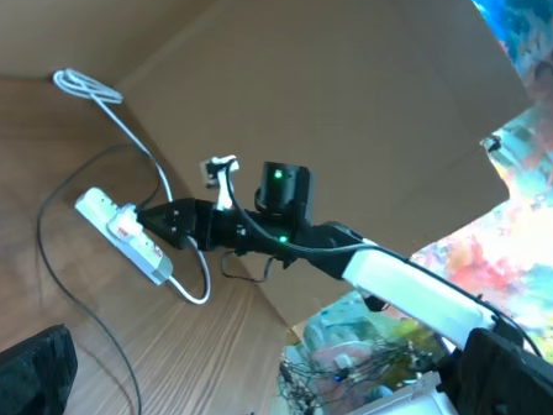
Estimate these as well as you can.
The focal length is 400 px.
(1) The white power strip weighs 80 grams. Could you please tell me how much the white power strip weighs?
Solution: The white power strip weighs 80 grams.
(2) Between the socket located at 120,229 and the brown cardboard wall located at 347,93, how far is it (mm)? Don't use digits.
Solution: Five hundred eighty-two millimetres.
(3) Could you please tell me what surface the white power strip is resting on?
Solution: It is resting on a brown wood-grain surface.
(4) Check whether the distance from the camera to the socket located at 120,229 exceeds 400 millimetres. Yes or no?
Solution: Yes.
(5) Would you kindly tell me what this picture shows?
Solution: A black and white robot arm with small green lights reaches toward a white power strip with a coiled white cord, with a plain beige panel and a colourful painted surface nearby.
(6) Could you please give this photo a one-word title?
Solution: Robotics
